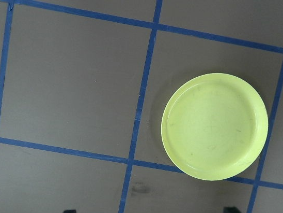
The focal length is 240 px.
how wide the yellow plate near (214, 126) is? About 18.3 centimeters
